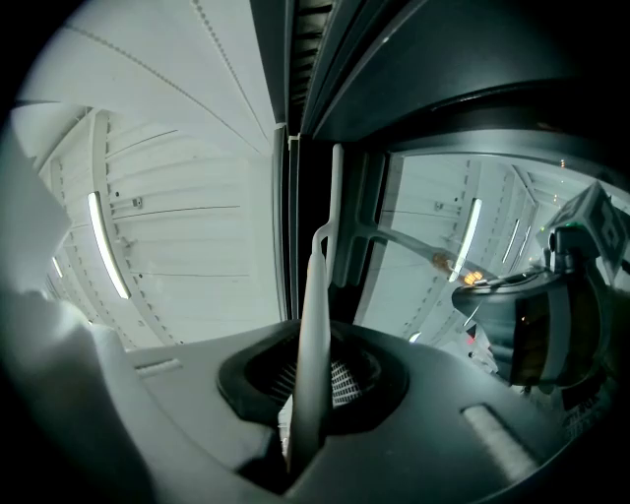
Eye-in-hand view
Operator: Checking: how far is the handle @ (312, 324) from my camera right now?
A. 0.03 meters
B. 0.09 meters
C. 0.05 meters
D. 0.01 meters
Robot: B.
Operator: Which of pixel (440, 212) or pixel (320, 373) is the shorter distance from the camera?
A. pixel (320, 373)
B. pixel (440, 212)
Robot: A.
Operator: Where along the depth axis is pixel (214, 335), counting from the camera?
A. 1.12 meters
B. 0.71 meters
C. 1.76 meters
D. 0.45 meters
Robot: C.
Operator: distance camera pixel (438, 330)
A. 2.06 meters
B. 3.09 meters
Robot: B.
